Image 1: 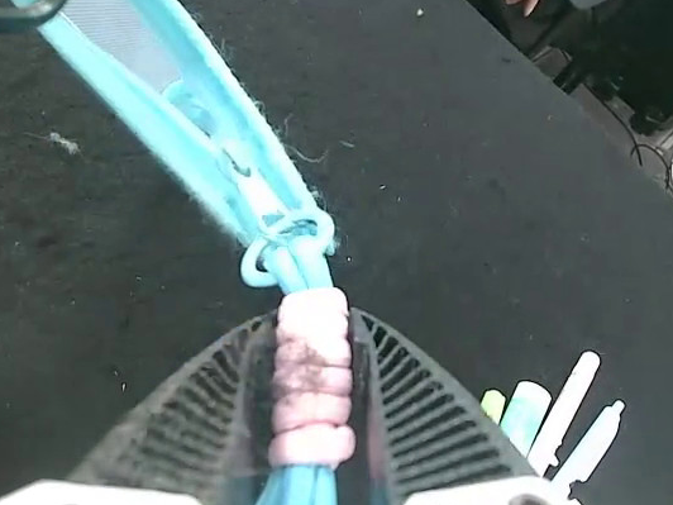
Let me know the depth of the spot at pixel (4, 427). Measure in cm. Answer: approximately 26.8 centimetres
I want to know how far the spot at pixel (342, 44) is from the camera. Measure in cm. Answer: approximately 41.0 centimetres
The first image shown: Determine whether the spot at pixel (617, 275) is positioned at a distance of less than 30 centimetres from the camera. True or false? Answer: false
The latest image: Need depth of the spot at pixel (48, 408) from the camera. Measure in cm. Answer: approximately 27.5 centimetres
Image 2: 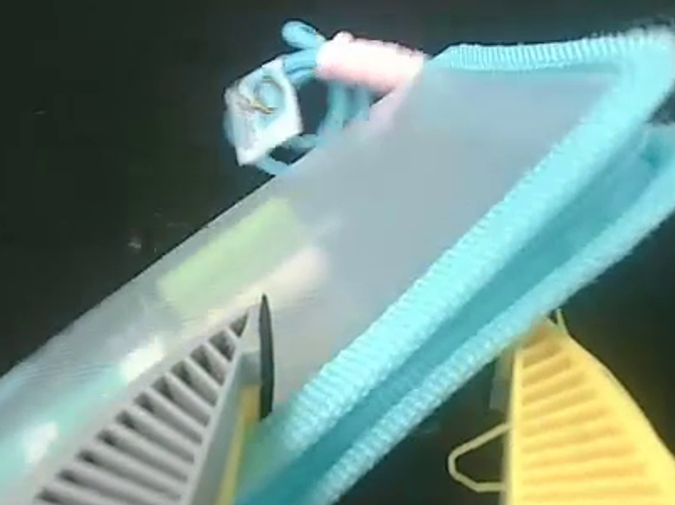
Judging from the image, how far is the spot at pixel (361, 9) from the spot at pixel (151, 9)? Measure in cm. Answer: approximately 9.8 centimetres
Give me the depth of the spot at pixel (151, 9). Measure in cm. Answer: approximately 35.4 centimetres
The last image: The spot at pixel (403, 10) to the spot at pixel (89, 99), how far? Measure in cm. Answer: approximately 14.8 centimetres
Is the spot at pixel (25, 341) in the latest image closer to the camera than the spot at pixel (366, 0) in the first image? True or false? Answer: true
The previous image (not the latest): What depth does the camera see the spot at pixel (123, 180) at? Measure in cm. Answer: approximately 32.4 centimetres
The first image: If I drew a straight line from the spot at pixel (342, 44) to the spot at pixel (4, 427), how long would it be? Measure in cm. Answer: approximately 31.1 centimetres
